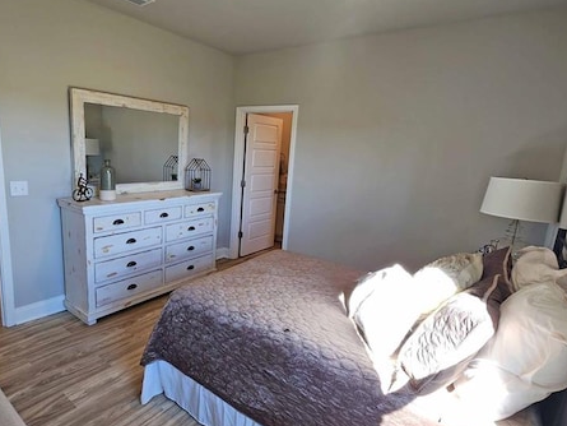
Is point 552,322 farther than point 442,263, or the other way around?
point 442,263

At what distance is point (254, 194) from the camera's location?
478 centimetres

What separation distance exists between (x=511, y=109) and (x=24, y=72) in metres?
3.78

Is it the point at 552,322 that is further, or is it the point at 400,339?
the point at 400,339

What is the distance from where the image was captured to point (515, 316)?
1.27 metres

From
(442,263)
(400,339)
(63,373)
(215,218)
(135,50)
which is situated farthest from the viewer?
(215,218)

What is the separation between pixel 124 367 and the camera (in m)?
2.29

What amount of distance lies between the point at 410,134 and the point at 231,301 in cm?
241

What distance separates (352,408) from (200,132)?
11.3 feet

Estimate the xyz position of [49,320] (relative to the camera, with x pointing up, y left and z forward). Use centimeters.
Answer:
(-91, 199, 276)

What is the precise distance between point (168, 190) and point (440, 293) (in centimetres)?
297

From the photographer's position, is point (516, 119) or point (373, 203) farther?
point (373, 203)

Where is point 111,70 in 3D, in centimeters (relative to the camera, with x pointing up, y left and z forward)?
(129, 157, 300)

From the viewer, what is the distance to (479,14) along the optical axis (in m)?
2.87

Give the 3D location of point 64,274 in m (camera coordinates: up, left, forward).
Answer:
(-0.55, 1.96, 2.92)

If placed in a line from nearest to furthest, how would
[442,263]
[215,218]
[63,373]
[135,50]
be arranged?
[442,263]
[63,373]
[135,50]
[215,218]

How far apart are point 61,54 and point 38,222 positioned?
54.5 inches

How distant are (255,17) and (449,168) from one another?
2167 millimetres

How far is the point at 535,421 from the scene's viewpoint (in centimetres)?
132

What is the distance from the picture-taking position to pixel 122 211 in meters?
2.81

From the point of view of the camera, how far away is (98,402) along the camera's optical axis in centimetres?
196

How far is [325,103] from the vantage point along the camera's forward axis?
3.76 m

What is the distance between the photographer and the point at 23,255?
8.66 ft
